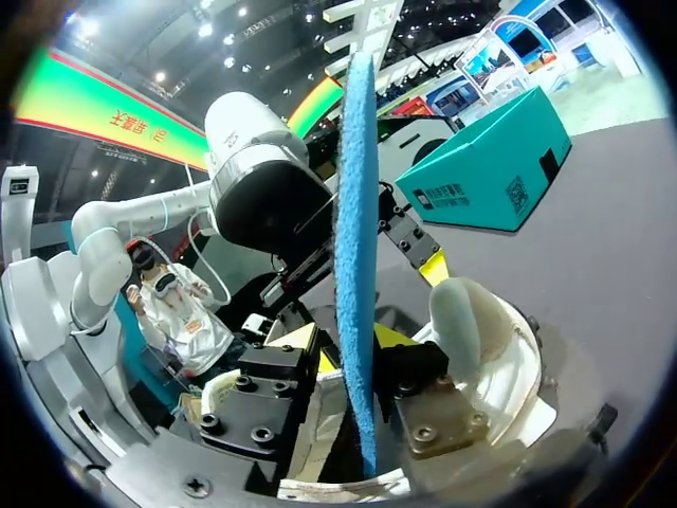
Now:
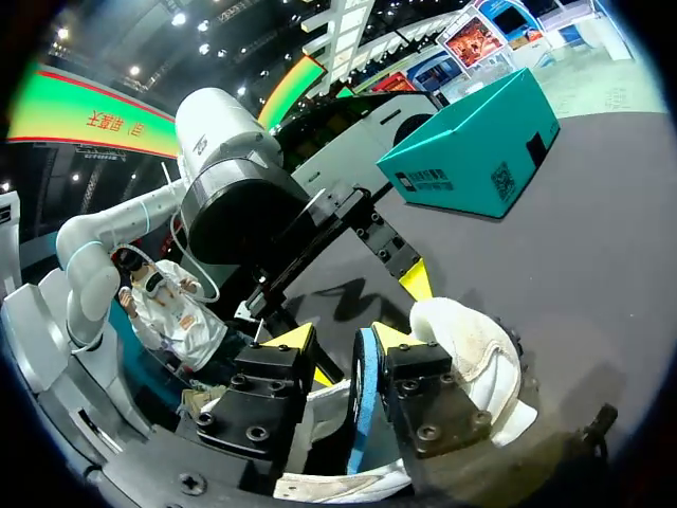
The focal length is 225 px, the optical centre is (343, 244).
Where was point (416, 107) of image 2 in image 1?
[435, 132]
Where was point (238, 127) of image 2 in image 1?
[269, 124]
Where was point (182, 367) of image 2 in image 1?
[183, 371]
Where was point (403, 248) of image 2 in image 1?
[423, 238]
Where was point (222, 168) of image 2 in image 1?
[255, 149]
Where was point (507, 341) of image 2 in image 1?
[526, 326]
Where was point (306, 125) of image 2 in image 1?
[326, 146]
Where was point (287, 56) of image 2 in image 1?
[309, 76]
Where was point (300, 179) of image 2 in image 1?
hidden
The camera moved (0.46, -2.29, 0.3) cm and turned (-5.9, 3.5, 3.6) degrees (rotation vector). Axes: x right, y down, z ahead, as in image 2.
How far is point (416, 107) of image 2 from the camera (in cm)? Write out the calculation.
In image 1: (435, 132)
Lens distortion: too large to triangulate
Depth ~ 234.1 cm
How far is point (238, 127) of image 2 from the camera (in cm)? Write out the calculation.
In image 1: (269, 124)
Lens distortion: too large to triangulate
Depth ~ 17.0 cm
